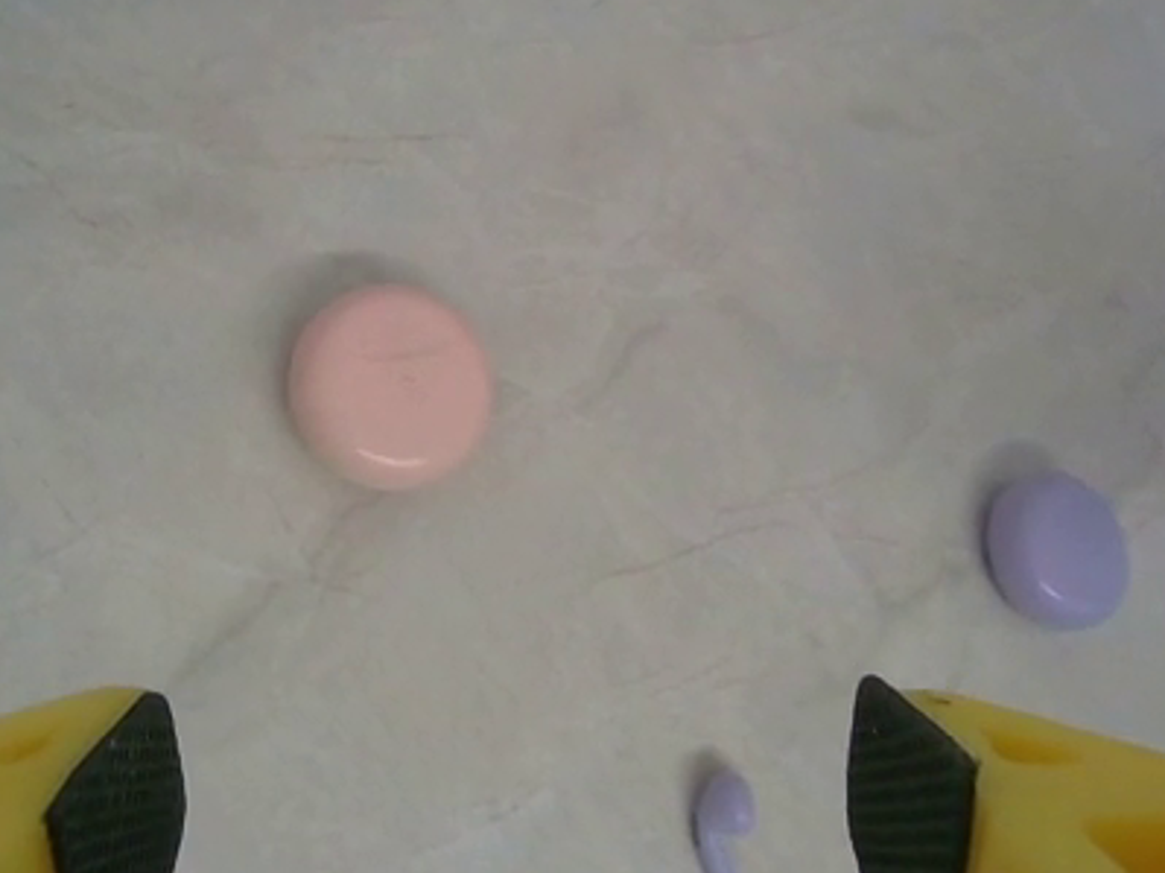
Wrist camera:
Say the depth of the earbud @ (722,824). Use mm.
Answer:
Roughly 288 mm
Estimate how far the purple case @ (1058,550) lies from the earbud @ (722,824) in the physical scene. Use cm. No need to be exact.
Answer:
Roughly 14 cm
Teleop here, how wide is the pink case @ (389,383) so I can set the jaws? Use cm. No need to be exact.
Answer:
Roughly 5 cm
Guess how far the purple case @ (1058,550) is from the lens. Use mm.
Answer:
Roughly 350 mm
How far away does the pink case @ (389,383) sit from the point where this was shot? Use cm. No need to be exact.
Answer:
Roughly 27 cm
